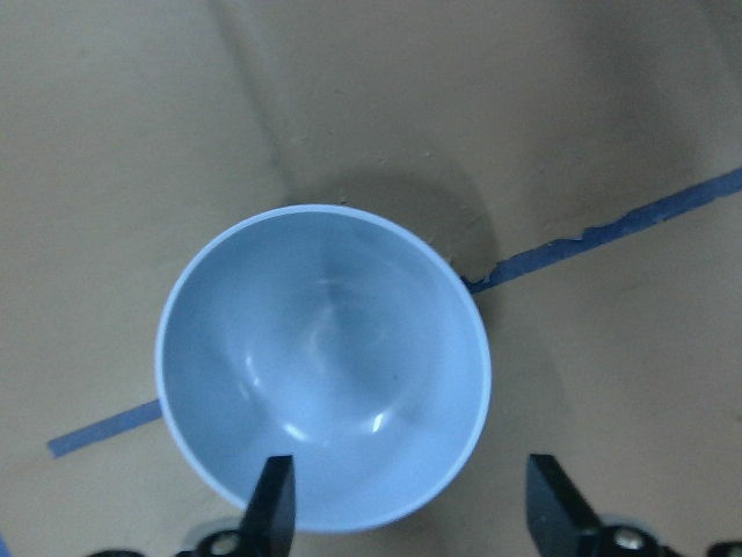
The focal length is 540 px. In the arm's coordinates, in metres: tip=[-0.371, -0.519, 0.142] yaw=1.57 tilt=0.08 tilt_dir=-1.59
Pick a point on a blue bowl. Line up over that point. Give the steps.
Blue bowl: pixel (322, 339)
Where the gripper would land: (416, 369)
Error right in the picture ≈ -0.049 m
Error up in the picture ≈ 0.015 m
Picture right, in the arm's axes = (cos(yaw), sin(yaw)) = (cos(1.57), sin(1.57)) = (0.001, 1.000)
Picture up, in the arm's axes = (-sin(yaw), cos(yaw)) = (-1.000, 0.001)
Move = error right × picture right + error up × picture up = -0.049 × (0.001, 1.000) + 0.015 × (-1.000, 0.001) = (-0.015, -0.049) m
Target = tip + move = (-0.371, -0.519) + (-0.015, -0.049) = (-0.386, -0.568) m
Distance to move = √((-0.015)² + (-0.049)²) = 0.051 m
Lined up to begin with (within 0.02 m)? 0.051 ≥ 0.02, so no
